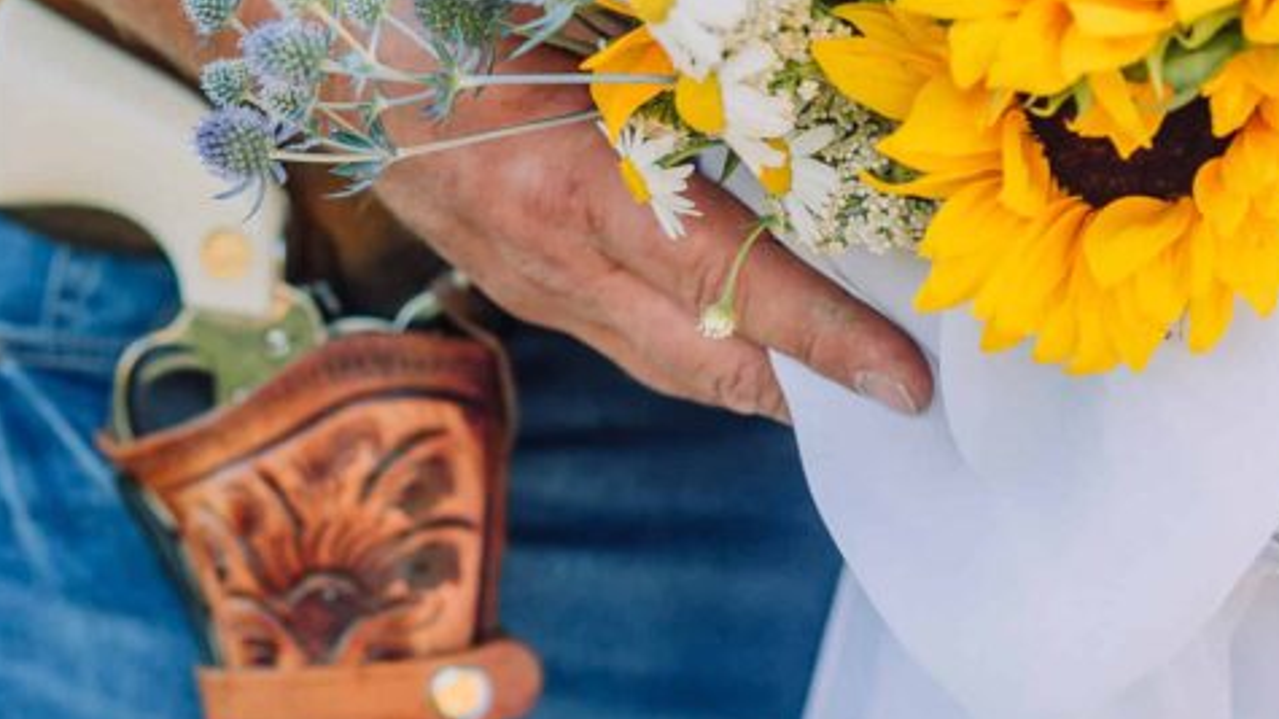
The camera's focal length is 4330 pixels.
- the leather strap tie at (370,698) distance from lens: 5.1 feet
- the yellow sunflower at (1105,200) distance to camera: 3.6 feet
